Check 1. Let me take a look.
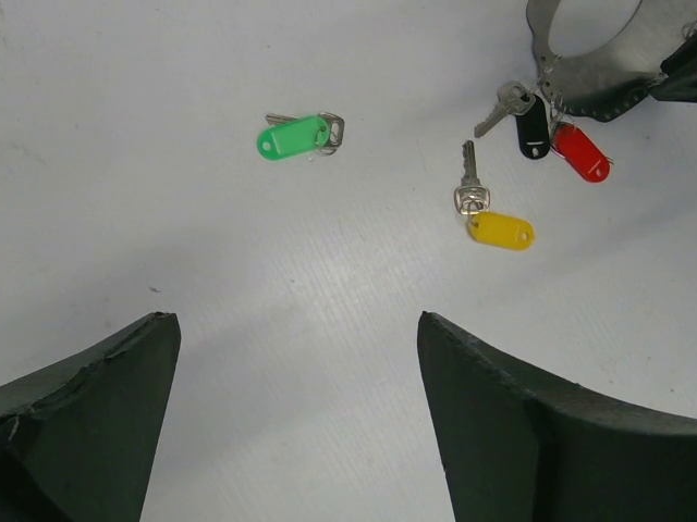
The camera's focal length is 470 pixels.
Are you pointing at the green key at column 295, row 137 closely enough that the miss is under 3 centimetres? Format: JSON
{"value": false}
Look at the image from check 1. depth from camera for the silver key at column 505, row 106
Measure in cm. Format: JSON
{"value_cm": 34}
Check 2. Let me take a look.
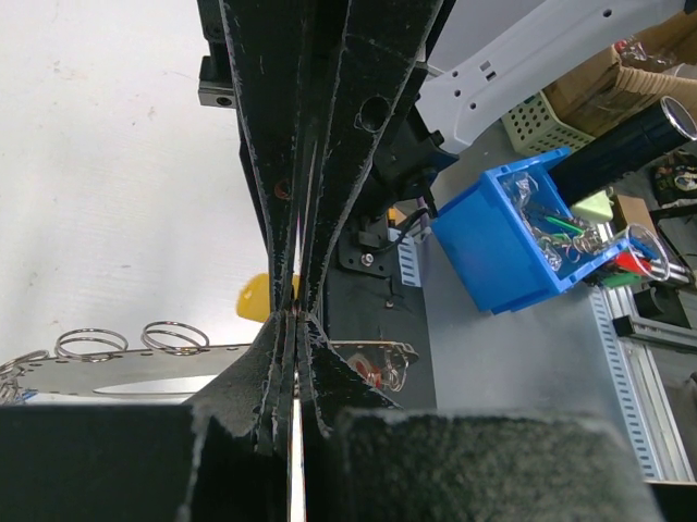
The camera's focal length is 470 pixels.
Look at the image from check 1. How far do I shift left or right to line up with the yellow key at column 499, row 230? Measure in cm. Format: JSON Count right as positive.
{"right_cm": 14}
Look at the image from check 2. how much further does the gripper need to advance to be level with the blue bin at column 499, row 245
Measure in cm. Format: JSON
{"value_cm": 28}
